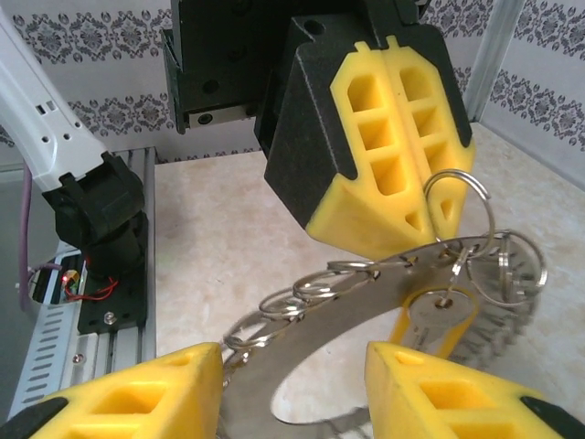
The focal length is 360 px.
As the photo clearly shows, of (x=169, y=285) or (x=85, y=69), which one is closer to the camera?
(x=169, y=285)

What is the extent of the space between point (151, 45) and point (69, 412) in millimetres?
659

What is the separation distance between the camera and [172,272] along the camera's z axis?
461mm

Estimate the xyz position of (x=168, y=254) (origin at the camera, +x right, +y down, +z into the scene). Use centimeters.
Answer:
(-16.7, 4.2, 48.5)

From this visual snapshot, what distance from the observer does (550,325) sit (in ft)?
1.335

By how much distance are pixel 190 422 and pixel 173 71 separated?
0.099 metres

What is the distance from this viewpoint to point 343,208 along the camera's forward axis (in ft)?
0.328

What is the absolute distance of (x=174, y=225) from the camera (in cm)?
53.1

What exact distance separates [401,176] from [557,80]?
77.9 centimetres

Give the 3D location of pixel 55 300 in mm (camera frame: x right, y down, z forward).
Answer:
(-285, 92, 427)

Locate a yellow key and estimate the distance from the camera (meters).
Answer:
[443, 322], 0.104 meters

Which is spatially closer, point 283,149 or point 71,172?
point 283,149

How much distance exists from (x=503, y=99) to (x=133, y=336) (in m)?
0.853

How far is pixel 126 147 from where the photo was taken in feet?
2.270

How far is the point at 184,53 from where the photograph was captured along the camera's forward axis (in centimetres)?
10.1

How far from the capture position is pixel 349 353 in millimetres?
379

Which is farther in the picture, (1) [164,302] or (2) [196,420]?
(1) [164,302]

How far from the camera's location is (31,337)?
15.21 inches
